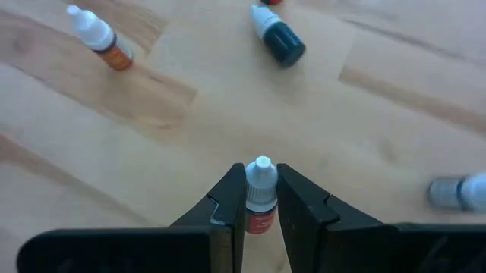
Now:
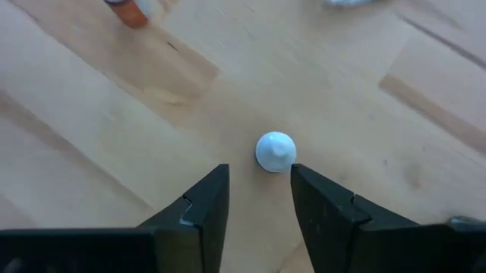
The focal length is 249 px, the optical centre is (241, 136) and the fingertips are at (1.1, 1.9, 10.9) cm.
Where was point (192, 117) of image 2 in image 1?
[180, 135]
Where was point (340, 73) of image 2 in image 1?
[303, 76]
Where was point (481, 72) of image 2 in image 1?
[423, 51]
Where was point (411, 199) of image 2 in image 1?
[390, 172]
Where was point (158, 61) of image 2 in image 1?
[145, 94]
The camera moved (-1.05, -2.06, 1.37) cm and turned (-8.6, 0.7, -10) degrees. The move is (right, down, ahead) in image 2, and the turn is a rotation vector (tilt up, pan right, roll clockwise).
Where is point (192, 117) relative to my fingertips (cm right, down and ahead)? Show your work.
In image 1: (180, 135)
Lens distortion: small
Corrected for the turn = (180, 135) rotated by (8.6, -0.7, 10) degrees = (180, 86)
Parallax in y = 86 − 117 = -31 px
Pixels from centre = 86 − 136 = -50 px
Depth = (focal length × move down − pixels from centre × move ahead) / parallax = (249 × (-2.06) − (-50) × 1.37) / (-31) = (-512.94 − (-68.5)) / (-31) = -444.44 / (-31) = 14.3 cm
Right of the camera = (x − centre x) × depth / focal length = (192 − 241) × 14.3 / 249 = -2.8 cm
Down from the camera = (y − centre y) × depth / focal length = (117 − 136) × 14.3 / 249 = -1.1 cm
From the fingertips = (right, down, depth) − fingertips = (-2.8, -1.1, 14.3) − (1.1, 1.9, 10.9) = (-3.9, -3.0, 3.4) cm
Between the fingers? no
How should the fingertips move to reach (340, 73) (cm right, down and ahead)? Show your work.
In image 1: (303, 76)
Lens distortion: small
Corrected for the turn = (303, 76) rotated by (8.6, -0.7, 10) degrees = (316, 47)
Parallax in y = 47 − 73 = -26 px
Pixels from centre = 47 − 136 = -89 px
Depth = (focal length × move down − pixels from centre × move ahead) / parallax = (249 × (-2.06) − (-89) × 1.37) / (-26) = (-512.94 − (-121.93)) / (-26) = -391.01 / (-26) = 15.0 cm
Right of the camera = (x − centre x) × depth / focal length = (340 − 241) × 15.0 / 249 = 6.0 cm
Down from the camera = (y − centre y) × depth / focal length = (73 − 136) × 15.0 / 249 = -3.8 cm
From the fingertips = (right, down, depth) − fingertips = (6.0, -3.8, 15.0) − (1.1, 1.9, 10.9) = (4.9, -5.7, 4.1) cm
Between the fingers? no
